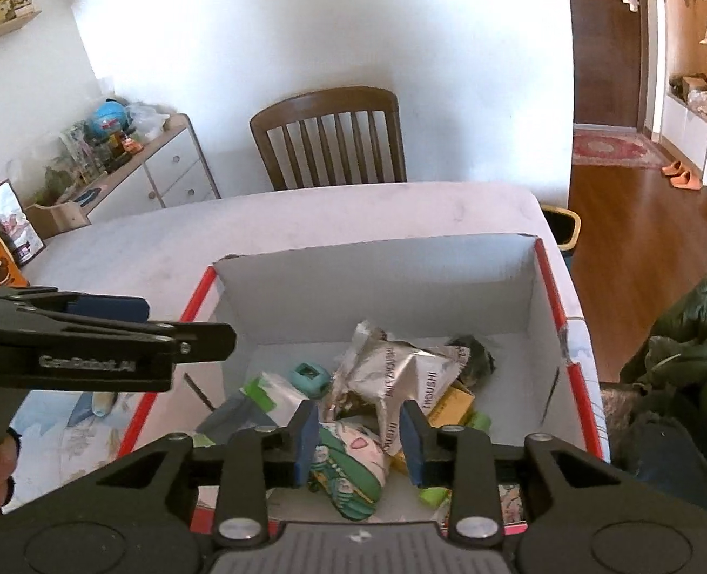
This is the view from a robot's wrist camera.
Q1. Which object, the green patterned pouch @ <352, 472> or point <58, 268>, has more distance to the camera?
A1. Point <58, 268>

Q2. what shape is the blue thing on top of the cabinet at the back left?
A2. round, like a ball or globe

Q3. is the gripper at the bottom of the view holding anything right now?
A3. no, its jaws are open with nothing gripped between them.

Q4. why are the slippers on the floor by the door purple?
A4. they're not purple, they're orange

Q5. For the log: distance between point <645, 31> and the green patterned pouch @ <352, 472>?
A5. 122.9 in

